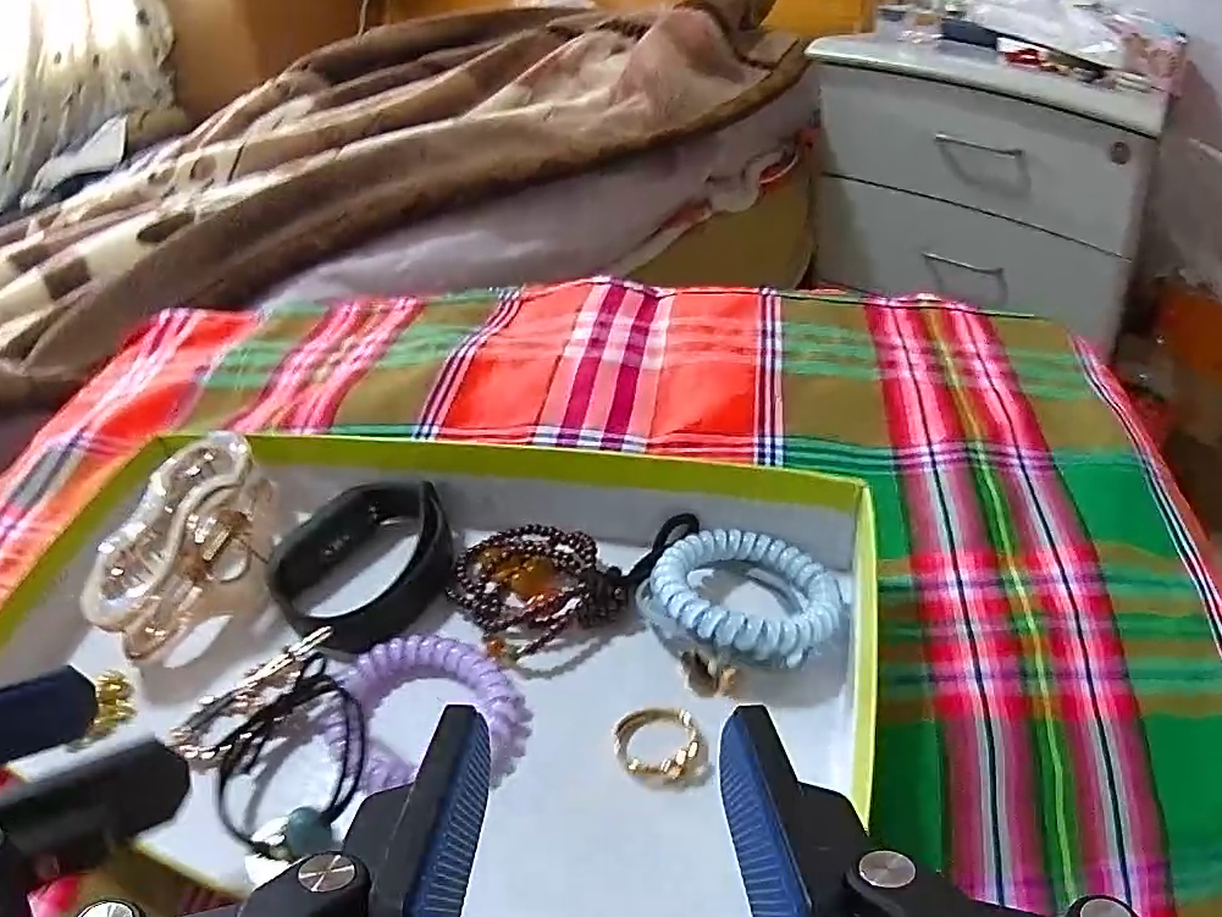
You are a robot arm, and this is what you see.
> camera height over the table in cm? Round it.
The camera is at 17 cm.
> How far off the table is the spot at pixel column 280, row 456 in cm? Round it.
It's 2 cm up.
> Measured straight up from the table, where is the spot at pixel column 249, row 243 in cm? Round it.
It's 0 cm up.
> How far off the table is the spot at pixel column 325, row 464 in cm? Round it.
Its height is 2 cm.
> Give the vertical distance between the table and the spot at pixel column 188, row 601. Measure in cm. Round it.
Its height is 2 cm.
